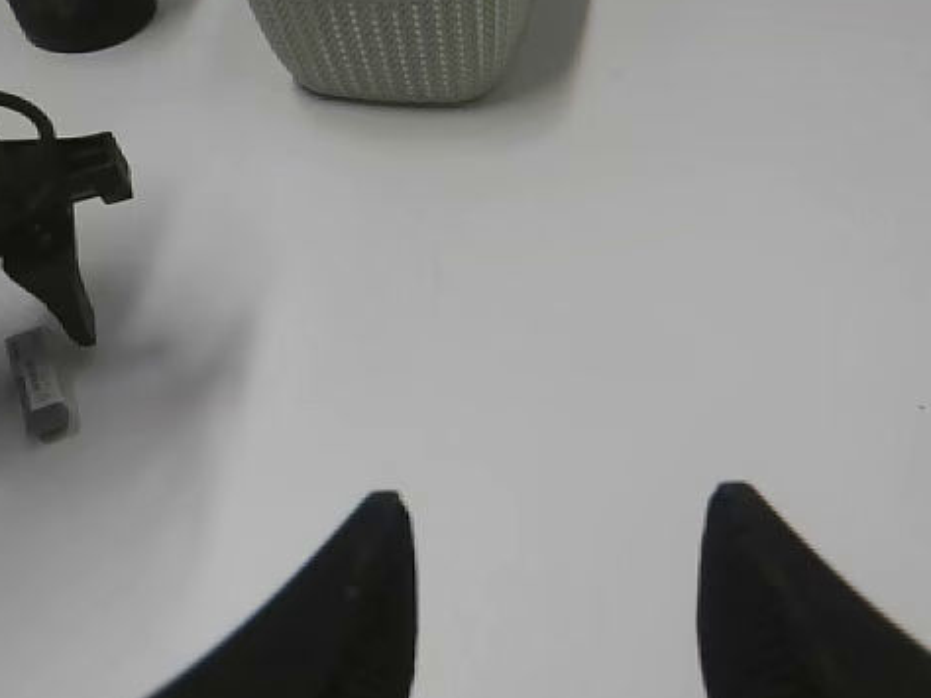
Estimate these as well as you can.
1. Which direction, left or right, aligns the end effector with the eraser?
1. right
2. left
2
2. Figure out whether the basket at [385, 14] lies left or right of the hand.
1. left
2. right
1
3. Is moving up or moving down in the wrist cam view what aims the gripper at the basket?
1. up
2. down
1
